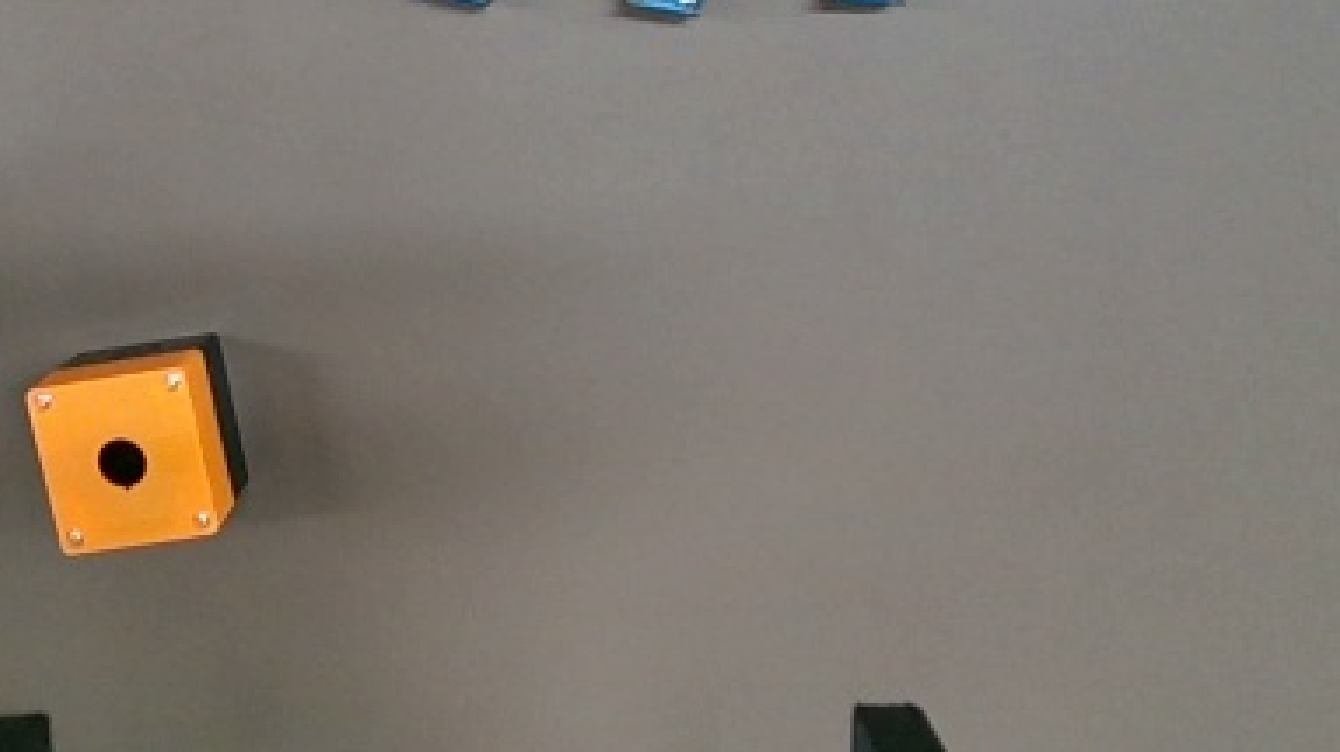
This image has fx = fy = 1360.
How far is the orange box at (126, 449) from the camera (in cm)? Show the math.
Real size ≈ 8.5 cm
Edge pixels: (43, 466), (235, 428)
Size in pixels = sqrt((235 - 43)^2 + (466 - 428)^2) = 196 px
Distance = focal length * real size / size in pixels = 1360 * 8.5 / 196 = 59.0 cm
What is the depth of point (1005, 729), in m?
0.682
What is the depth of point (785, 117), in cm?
62.8
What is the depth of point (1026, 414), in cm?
65.2
